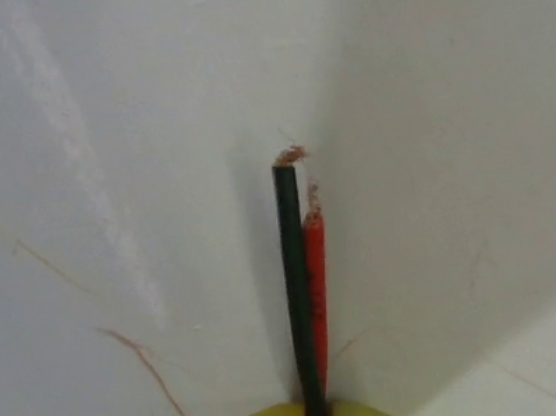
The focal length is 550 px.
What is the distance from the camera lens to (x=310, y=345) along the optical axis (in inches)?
3.39

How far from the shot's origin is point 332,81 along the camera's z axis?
0.274 ft

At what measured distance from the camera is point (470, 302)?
86 mm

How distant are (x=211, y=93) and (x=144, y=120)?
11mm

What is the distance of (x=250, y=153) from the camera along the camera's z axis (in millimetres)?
86

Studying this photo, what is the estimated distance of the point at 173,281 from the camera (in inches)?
3.54

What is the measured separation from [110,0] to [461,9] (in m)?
0.05

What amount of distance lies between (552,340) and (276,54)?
64mm

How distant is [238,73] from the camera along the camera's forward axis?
8.5cm

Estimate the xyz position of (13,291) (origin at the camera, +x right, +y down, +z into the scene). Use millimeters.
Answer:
(-44, 14, 92)

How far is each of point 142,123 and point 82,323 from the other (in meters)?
0.04

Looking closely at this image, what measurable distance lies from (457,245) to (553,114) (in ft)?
0.08

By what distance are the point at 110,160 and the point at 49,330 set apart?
0.03 m

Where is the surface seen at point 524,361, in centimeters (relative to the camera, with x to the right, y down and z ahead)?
(4.1, 2.5, 8.7)

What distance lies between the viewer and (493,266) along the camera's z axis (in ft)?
0.28

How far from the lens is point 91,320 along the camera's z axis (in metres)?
0.09

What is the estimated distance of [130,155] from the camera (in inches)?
3.45

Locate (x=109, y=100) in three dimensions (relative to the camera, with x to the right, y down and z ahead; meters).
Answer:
(-0.026, -0.016, 0.087)
